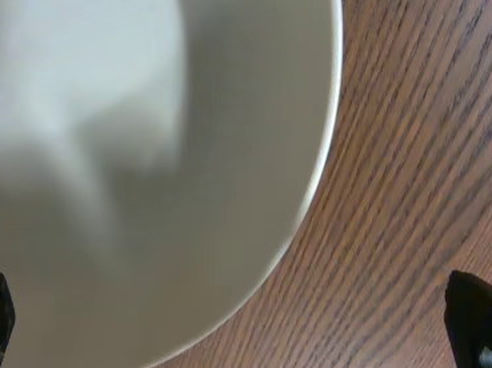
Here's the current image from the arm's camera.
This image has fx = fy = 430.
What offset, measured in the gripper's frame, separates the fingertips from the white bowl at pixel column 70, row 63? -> 2.0 inches to the left, 1.3 inches up, 2.9 inches forward
